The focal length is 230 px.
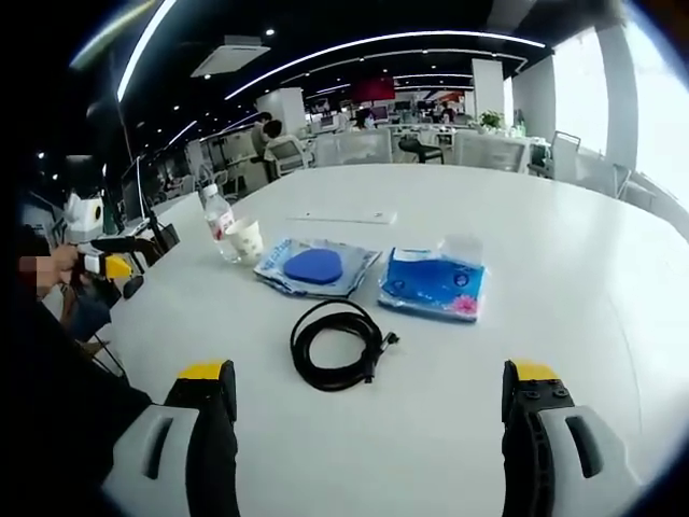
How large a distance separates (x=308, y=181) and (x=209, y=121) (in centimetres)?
611.0

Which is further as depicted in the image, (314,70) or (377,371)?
(314,70)

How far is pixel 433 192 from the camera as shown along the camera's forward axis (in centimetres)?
64.5

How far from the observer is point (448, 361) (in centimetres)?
22.8

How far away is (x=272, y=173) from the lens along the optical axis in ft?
9.758

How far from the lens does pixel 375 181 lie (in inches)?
31.07

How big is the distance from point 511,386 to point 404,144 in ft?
8.799

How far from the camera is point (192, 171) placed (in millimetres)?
4135

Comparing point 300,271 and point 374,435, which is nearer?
point 374,435

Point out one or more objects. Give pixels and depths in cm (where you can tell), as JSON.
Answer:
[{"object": "cable", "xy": [336, 345]}, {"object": "thin white strip", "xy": [342, 217], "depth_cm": 56.3}, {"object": "tissue pack", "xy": [433, 282], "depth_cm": 29.3}]

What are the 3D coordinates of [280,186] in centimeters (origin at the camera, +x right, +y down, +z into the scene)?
(-37.8, -34.8, 96.0)

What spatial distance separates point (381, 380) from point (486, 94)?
5.573 m

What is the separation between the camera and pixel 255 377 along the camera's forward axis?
235 millimetres

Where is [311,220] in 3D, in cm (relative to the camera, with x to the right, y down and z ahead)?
(-13.3, -11.1, 58.1)

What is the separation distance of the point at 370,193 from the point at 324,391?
0.590 m

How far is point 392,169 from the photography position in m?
0.923

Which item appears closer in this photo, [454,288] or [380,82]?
[454,288]

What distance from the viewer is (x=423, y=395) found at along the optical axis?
0.656 ft
